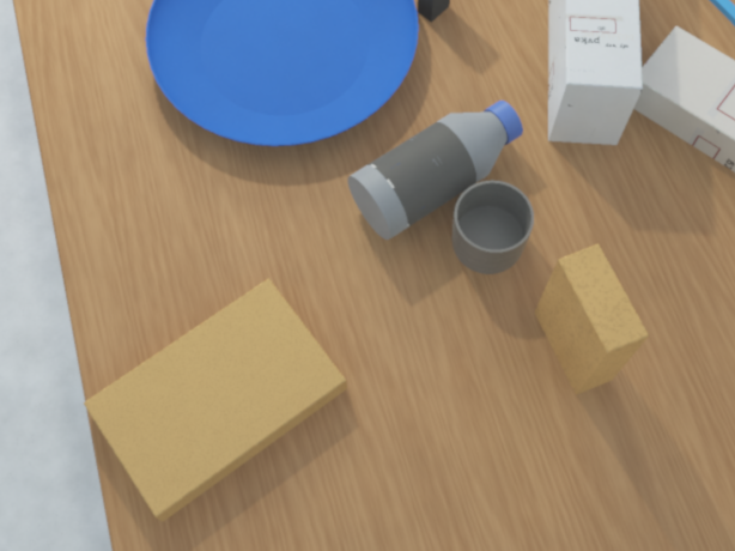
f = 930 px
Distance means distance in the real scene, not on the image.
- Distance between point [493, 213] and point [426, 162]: 69mm
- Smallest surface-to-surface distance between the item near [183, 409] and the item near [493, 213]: 118mm
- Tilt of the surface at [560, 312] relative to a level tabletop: 90 deg
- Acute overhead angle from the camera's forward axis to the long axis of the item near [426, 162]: 57 deg
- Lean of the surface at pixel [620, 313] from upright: 90 deg
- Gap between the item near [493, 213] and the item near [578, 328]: 35mm
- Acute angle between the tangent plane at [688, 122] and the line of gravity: 0 deg
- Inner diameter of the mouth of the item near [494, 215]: 50mm
